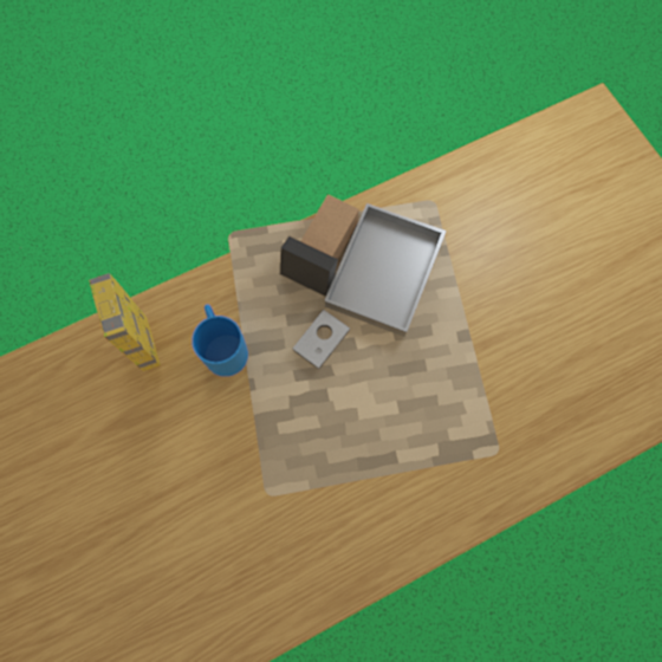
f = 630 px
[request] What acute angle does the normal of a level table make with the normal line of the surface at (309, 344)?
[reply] 1 degree
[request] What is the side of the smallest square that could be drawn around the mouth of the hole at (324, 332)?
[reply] 1.0 in
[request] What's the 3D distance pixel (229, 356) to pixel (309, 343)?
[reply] 4.9 in
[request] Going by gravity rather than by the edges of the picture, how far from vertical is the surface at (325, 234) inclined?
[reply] 90 degrees
